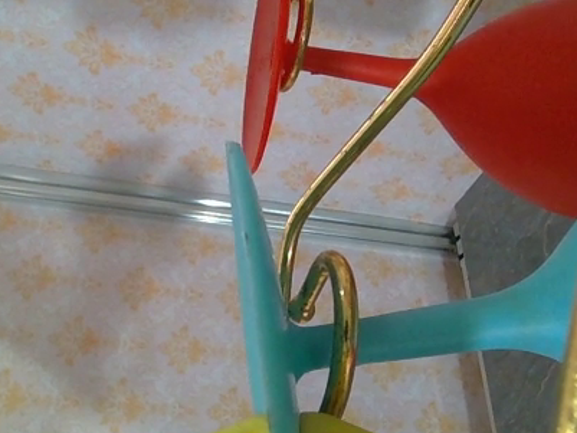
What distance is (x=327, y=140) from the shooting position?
26.11 inches

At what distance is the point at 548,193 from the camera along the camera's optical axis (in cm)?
19.2

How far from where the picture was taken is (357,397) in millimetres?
670

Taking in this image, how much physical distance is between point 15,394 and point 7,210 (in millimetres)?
233

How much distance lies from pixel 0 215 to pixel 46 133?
0.414 ft

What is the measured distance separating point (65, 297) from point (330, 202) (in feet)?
1.160

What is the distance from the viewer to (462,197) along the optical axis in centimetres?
74.6

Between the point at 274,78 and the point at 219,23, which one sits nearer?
the point at 274,78

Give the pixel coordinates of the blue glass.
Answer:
(465, 322)

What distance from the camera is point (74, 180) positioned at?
2.332 ft

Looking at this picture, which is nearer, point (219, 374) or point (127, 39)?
point (127, 39)

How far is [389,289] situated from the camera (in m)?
0.766

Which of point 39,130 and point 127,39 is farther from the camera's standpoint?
point 39,130

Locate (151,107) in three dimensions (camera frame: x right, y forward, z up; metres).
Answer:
(-0.149, 0.621, 0.120)

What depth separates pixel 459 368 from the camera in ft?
2.376

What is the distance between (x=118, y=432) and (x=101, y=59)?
0.385 m

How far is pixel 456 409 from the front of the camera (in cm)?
69.1

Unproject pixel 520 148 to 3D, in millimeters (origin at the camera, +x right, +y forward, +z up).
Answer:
(75, 182, 22)
